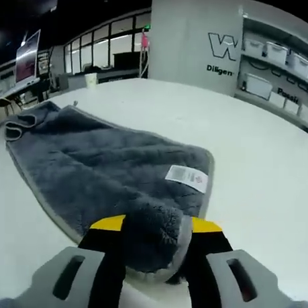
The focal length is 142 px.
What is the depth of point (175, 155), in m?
0.198
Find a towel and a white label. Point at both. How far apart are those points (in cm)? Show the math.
Towel: pixel (111, 177), depth: about 15.6 cm
White label: pixel (187, 177), depth: about 16.9 cm
Gap in the image plane: about 9.0 cm
Depth gap = 16.9 - 15.6 = 1.3 cm
Straight-line distance = sqrt(gap in the image plane^2 + depth gap^2) = sqrt(9.0^2 + 1.3^2) = 9.1 cm
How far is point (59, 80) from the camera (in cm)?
401.6
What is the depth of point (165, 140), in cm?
23.8
